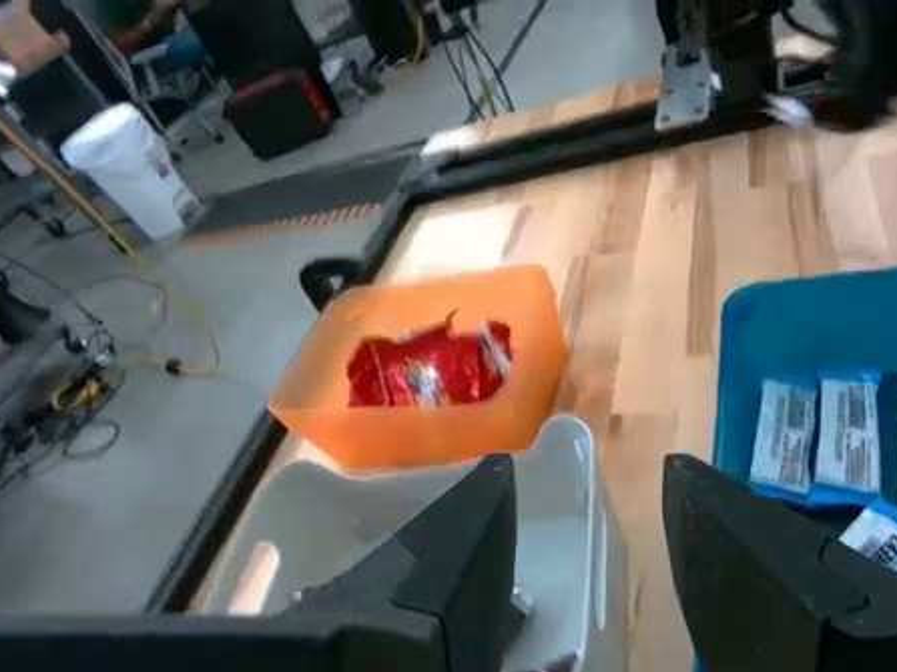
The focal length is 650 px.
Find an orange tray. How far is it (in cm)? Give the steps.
Position in the image: (368, 438)
Opposite edges: (273, 392), (566, 353)
Span in the image = √((566 − 273)² + (392 − 353)²) = 296 px
Physical span ≈ 20.5 cm
Depth = focal length × physical span / span in the image = 650 × 20.5 / 296 = 45.0 cm
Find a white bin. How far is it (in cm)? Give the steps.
Position in the image: (113, 149)
Opposite edges: (111, 197), (164, 144)
Span in the image = √((164 − 111)² + (197 − 144)²) = 75 px
Physical span ≈ 40.7 cm
Depth = focal length × physical span / span in the image = 650 × 40.7 / 75 = 352.7 cm
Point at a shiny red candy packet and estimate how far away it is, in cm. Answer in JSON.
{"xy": [438, 368], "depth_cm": 42.4}
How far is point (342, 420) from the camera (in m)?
0.407
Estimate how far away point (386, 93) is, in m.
4.259
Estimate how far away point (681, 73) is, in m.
0.672
